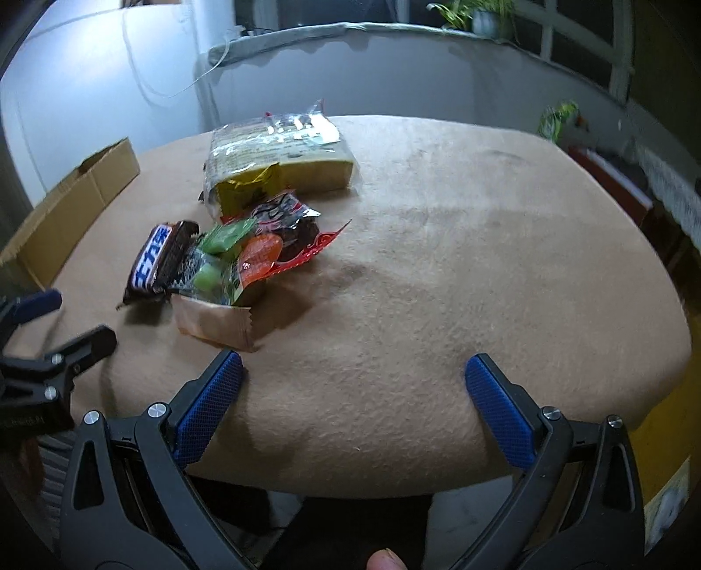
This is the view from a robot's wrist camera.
> what is distance of point (297, 249) to the camera
In centimeters, please.
about 13.1 centimetres
> Let me check the distance from point (297, 249) to point (377, 312). In centimeters, please.
about 5.0 centimetres
> what depth is point (448, 156) at
In centimeters, please.
about 25.1 centimetres
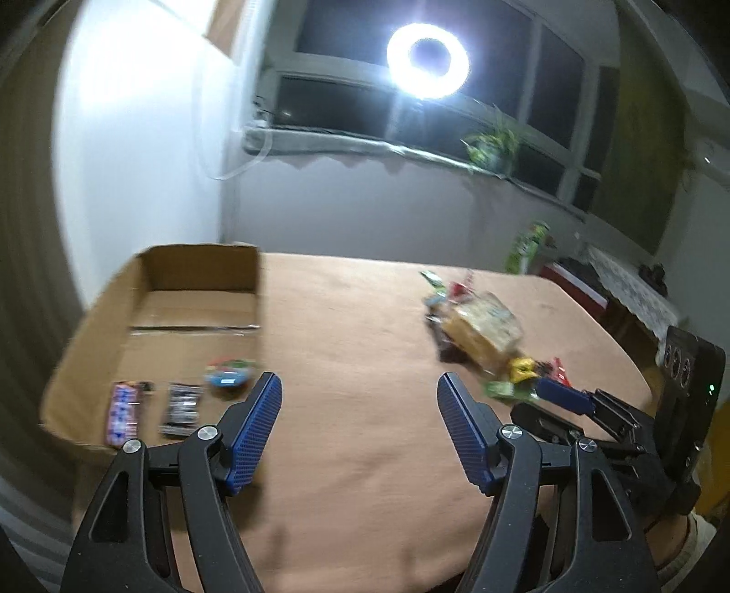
> what is distance of point (297, 358) to the camera
In centimeters, please.
about 26.5 centimetres
> Let me check the distance from point (337, 487) to point (392, 91). In centimeters, please.
about 168.7 centimetres
> what depth is point (292, 250) at
In centimeters, please.
about 86.0 centimetres
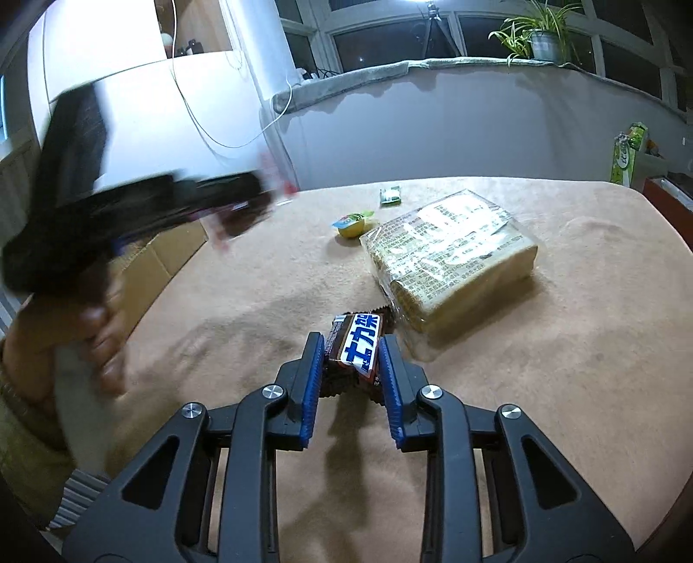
> what is distance of point (428, 390) to the camera
In centimeters, please.
about 7.6 centimetres
> Let me check the distance from point (443, 360) to point (301, 98). In centimeters, please.
about 78.9 centimetres
> what depth is point (278, 484) at
In centimeters, please.
about 10.2 centimetres
